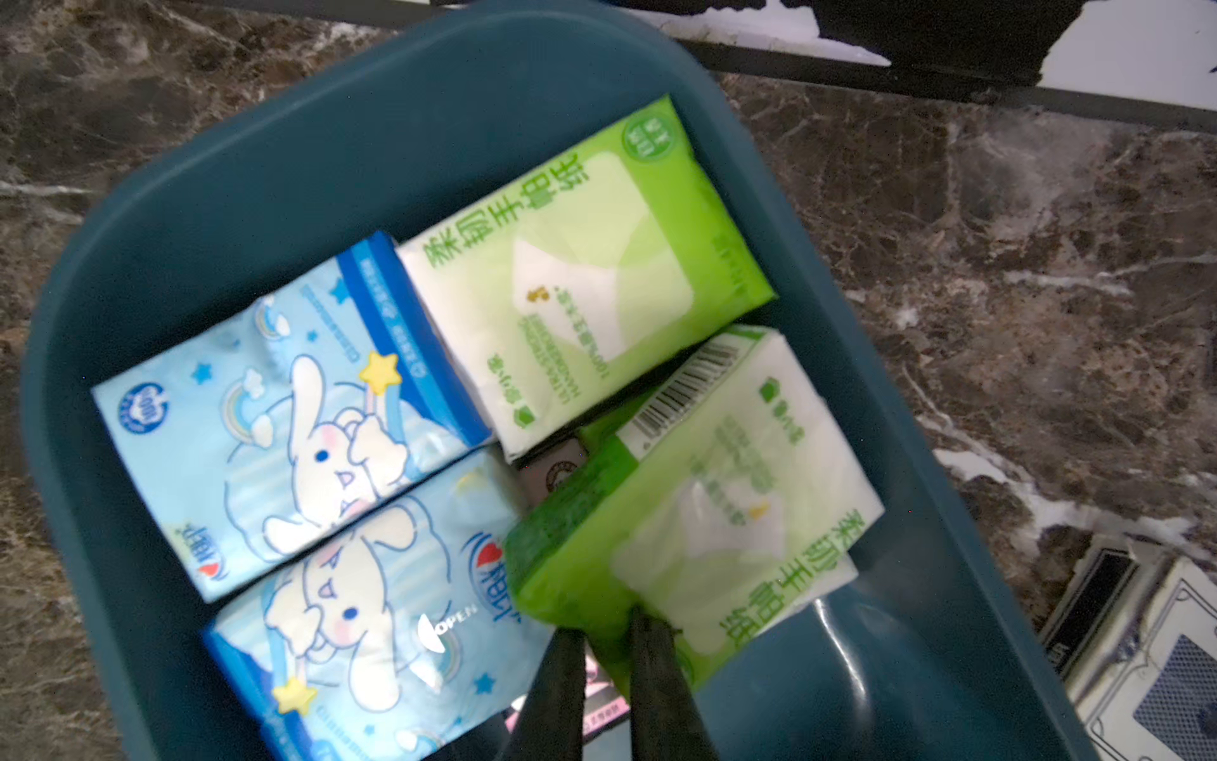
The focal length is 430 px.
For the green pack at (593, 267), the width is 49mm.
